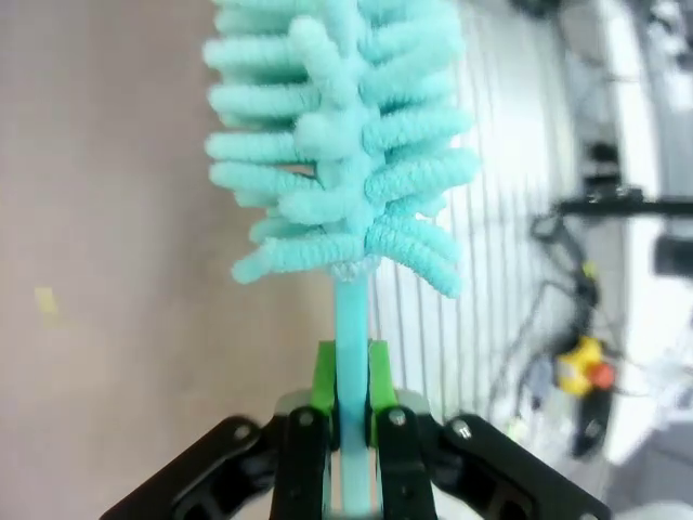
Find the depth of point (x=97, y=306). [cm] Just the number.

20.3

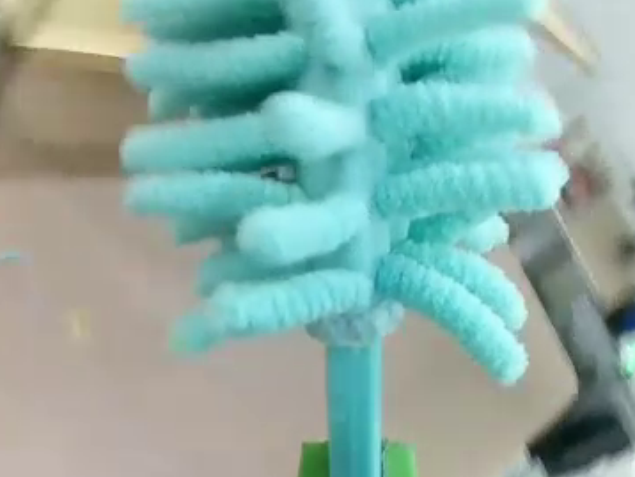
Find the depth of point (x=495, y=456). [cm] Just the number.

78.9

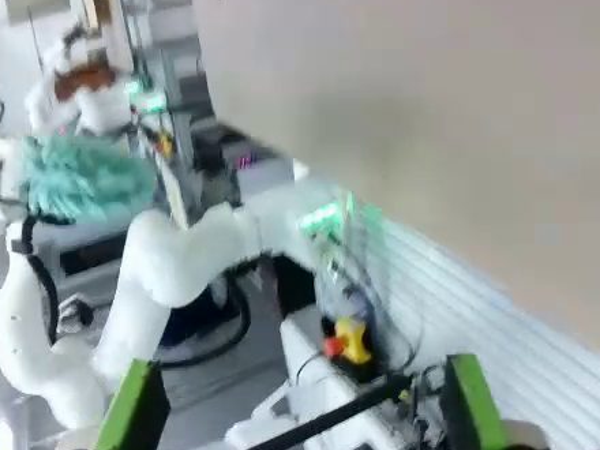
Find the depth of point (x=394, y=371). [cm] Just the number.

95.0

